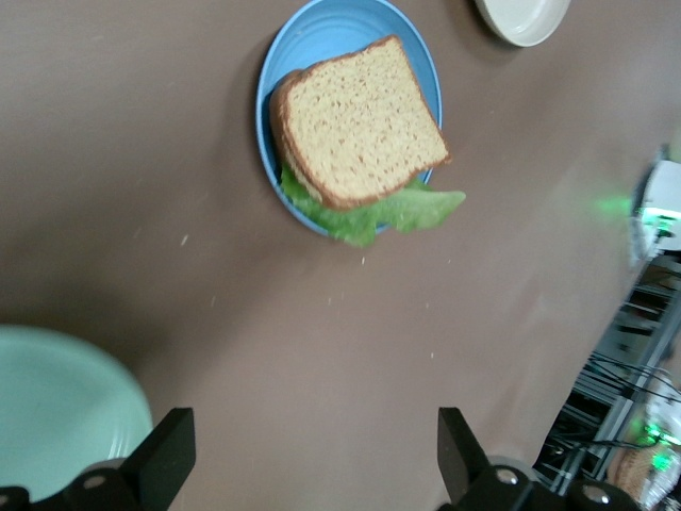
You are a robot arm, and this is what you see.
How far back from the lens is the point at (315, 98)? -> around 30.3 cm
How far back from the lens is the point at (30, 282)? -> around 25.3 cm
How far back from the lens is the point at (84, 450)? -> around 28.8 cm
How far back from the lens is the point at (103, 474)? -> around 10.4 cm
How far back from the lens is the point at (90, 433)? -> around 28.8 cm
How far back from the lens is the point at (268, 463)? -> around 40.6 cm
